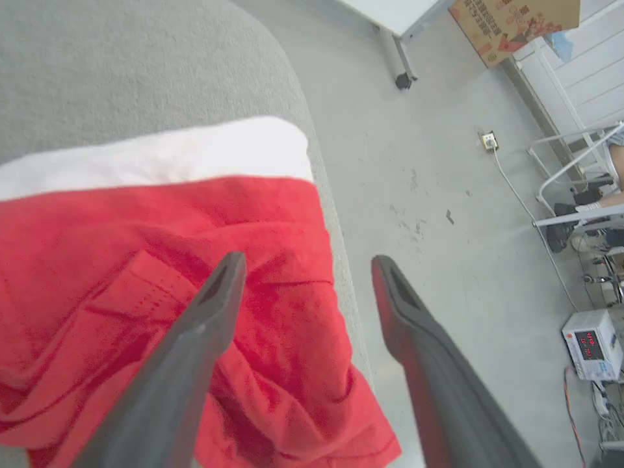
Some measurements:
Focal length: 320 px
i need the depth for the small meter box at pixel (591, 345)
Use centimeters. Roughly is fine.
It's about 148cm away.

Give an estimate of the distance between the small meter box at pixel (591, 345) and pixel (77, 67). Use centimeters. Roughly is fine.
They're about 201cm apart.

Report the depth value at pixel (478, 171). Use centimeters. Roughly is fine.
Depth: 154cm.

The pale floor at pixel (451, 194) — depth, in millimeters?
Maybe 1297mm.

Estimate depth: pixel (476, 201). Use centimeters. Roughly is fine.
Roughly 141cm.

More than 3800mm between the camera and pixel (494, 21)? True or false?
false

